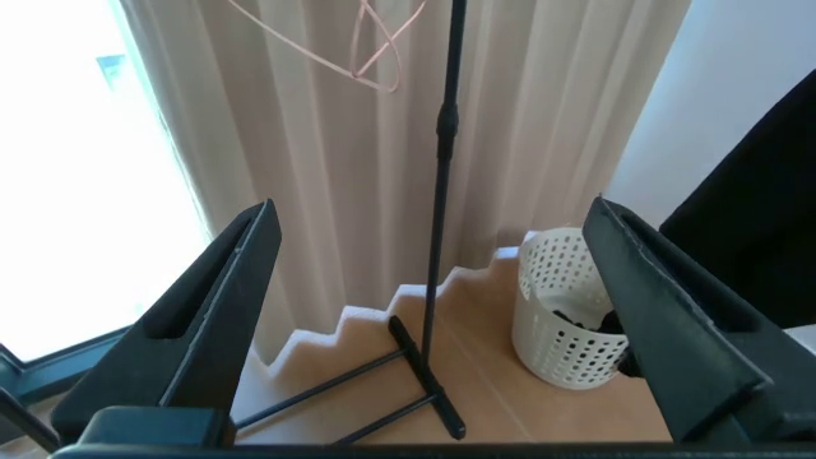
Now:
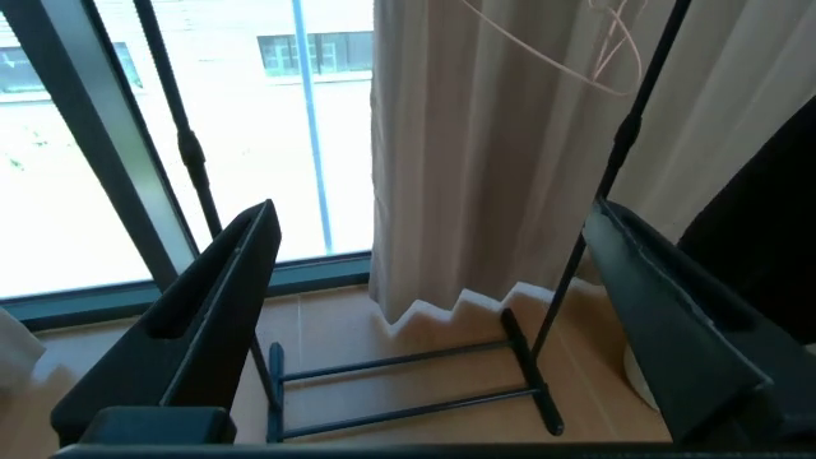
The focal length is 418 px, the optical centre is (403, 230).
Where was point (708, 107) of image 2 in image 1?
[536, 81]
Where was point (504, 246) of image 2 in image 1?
[372, 255]
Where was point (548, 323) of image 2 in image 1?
[428, 328]
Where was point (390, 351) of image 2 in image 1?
[277, 395]
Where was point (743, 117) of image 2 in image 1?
[570, 86]
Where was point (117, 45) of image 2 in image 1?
out of view
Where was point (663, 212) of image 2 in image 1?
[522, 188]
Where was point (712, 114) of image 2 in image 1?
[541, 87]
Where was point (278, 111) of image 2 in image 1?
[58, 151]
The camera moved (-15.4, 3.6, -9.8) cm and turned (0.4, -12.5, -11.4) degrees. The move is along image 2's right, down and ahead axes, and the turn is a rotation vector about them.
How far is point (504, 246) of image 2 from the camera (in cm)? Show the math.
Match in image 1: (372, 255)
Lens distortion: small
Without the rotation = (372, 255) rotated by (-0.4, 12.5, 11.4) degrees = (458, 261)
Shift in x = 458 − 504 = -46 px
Pixels from centre = 458 − 403 = 55 px
Depth = (focal length × move right − pixels from centre × move ahead) ÷ shift = (418 × (-15.4) − 55 × (-9.8)) ÷ (-46) = (-6437.2 − (-539)) ÷ (-46) = -5898.2 ÷ (-46) = 128.2 cm
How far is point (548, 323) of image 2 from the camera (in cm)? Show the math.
Match in image 1: (428, 328)
Lens distortion: small
Without the rotation = (428, 328) rotated by (-0.4, 12.5, 11.4) degrees = (500, 347)
Shift in x = 500 − 548 = -48 px
Pixels from centre = 500 − 403 = 97 px
Depth = (focal length × move right − pixels from centre × move ahead) ÷ shift = (418 × (-15.4) − 97 × (-9.8)) ÷ (-48) = (-6437.2 − (-950.6)) ÷ (-48) = -5486.6 ÷ (-48) = 114.3 cm
